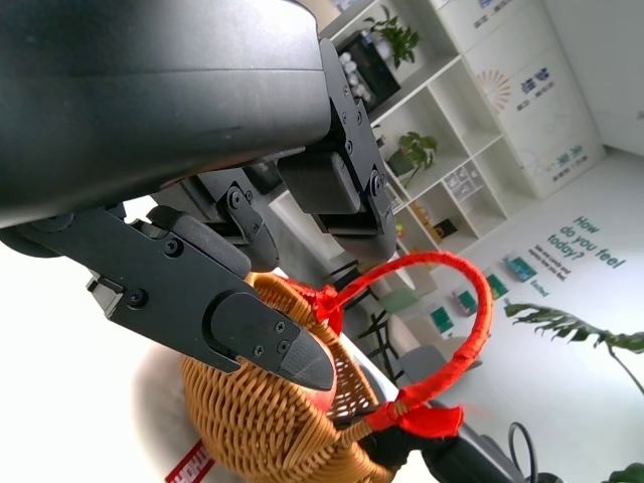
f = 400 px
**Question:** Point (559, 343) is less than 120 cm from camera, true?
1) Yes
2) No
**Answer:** 2

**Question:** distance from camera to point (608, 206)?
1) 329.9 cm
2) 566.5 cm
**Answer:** 1

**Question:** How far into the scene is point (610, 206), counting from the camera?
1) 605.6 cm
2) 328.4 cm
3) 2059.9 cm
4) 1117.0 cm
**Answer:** 2

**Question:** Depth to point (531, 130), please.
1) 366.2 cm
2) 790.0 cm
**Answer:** 1

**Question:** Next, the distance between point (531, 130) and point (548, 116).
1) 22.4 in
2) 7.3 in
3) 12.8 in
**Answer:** 2

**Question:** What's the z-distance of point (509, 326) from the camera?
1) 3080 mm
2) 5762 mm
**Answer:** 1

